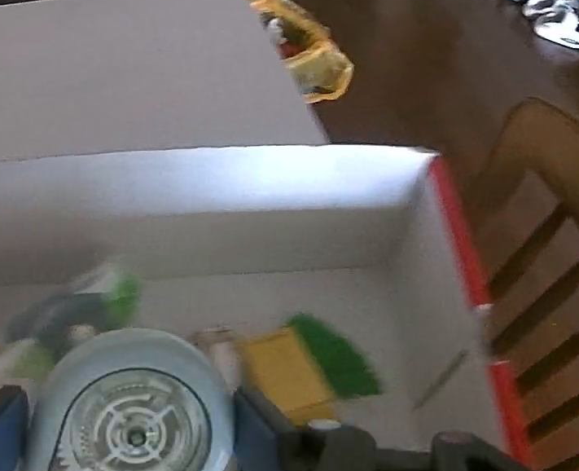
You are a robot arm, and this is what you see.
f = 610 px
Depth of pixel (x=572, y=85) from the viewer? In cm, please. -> About 170.2 cm
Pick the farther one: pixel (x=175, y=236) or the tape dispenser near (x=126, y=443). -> Pixel (x=175, y=236)
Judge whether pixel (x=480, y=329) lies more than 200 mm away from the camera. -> Yes
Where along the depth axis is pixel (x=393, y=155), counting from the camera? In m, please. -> About 0.297 m
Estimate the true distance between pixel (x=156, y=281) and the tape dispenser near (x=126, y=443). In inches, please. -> About 9.1 in
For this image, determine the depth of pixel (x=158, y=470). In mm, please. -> About 117 mm
